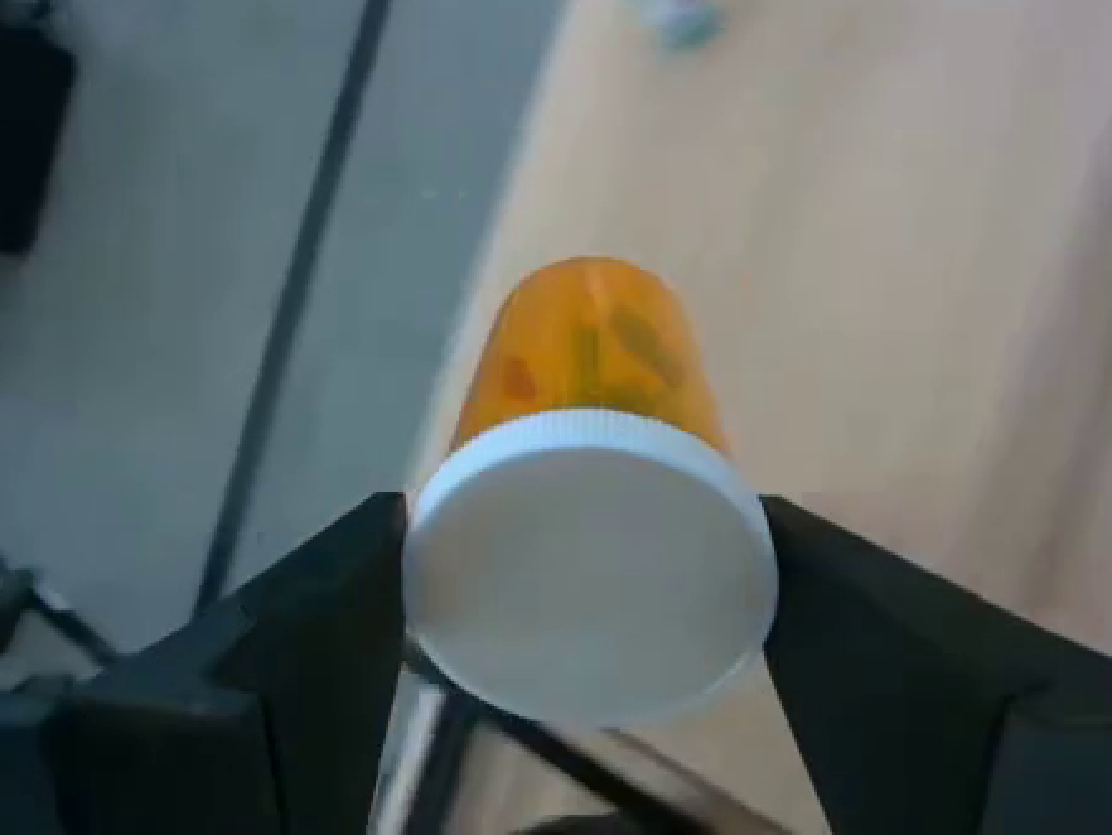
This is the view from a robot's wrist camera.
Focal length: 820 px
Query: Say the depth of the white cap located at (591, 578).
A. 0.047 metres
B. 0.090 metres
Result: B.
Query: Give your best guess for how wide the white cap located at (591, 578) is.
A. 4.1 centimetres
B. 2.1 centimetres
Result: A.
